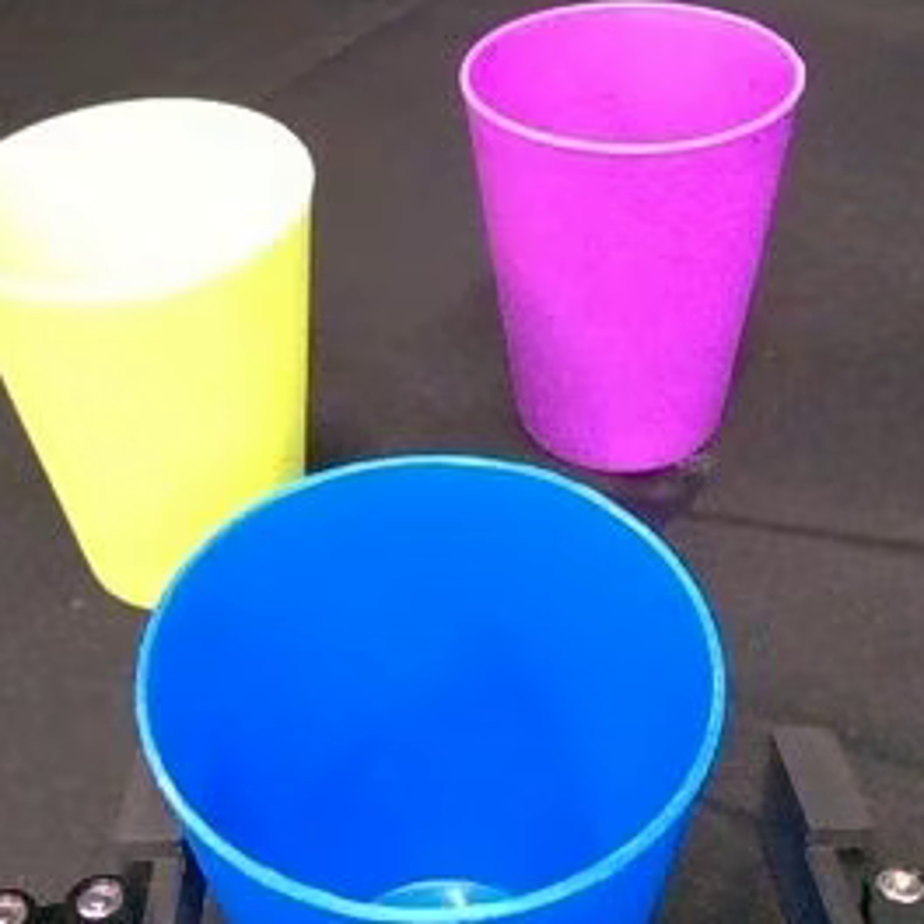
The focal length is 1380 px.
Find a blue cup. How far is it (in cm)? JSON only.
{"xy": [435, 680], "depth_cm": 19.4}
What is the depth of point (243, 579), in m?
0.178
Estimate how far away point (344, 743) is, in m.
0.196
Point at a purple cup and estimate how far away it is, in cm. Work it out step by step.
Location: (631, 120)
Edges: (633, 1), (633, 470)
Size in pixels = 470 - 1 = 469 px
Actual size ≈ 9.7 cm
Depth = focal length · actual size / size in pixels = 1380 · 9.7 / 469 = 28.5 cm
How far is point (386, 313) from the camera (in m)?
0.340
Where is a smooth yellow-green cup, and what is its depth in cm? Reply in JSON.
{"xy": [124, 243], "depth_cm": 26.4}
